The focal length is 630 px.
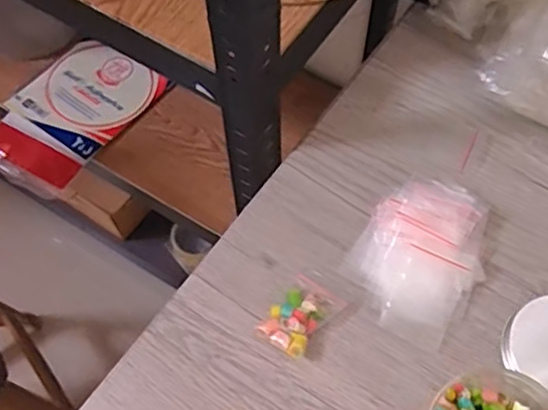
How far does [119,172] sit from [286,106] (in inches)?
10.54

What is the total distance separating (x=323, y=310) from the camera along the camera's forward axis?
50.8cm

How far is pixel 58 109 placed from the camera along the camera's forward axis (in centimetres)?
96.2

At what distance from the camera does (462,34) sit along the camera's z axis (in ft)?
2.110

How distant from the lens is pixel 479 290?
0.521m

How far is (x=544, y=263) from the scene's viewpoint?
53.3 cm

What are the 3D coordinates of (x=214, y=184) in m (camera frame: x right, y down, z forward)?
(-0.086, -0.029, 0.918)

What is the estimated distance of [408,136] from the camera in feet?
1.984

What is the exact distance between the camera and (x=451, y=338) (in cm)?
50.0

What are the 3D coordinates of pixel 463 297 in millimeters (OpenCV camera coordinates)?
(156, 76, 514)

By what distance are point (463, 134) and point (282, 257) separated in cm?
21.6

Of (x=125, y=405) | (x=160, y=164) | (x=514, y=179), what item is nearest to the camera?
(x=125, y=405)

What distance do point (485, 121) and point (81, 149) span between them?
58.1cm

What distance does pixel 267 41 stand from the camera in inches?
19.22

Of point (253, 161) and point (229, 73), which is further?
point (253, 161)

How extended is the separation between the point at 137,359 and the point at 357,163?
259 millimetres

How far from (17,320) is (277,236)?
3.032 feet

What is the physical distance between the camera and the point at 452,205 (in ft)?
1.751

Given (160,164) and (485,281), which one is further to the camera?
(160,164)

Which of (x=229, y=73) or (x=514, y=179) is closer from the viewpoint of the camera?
(x=229, y=73)

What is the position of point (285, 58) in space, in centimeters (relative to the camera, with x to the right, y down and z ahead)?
(1.0, -12.5, 53.5)

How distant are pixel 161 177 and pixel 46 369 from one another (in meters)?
0.648

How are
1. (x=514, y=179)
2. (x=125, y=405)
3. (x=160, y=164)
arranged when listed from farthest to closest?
1. (x=160, y=164)
2. (x=514, y=179)
3. (x=125, y=405)
